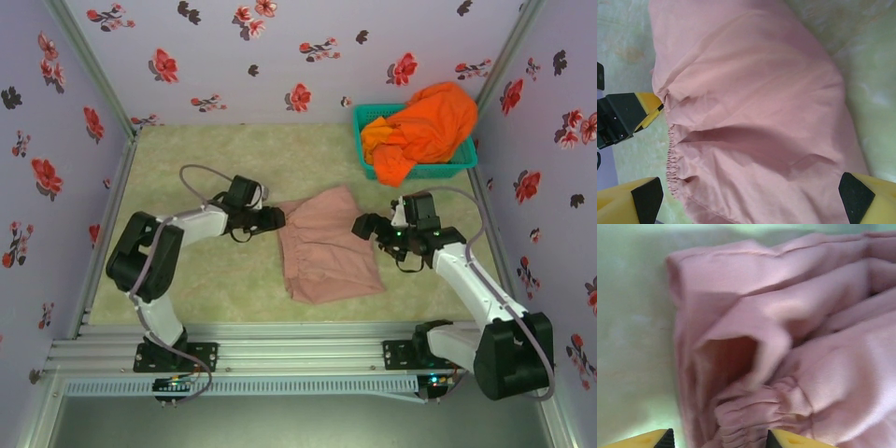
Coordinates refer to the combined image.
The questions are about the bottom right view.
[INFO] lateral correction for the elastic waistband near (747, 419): right
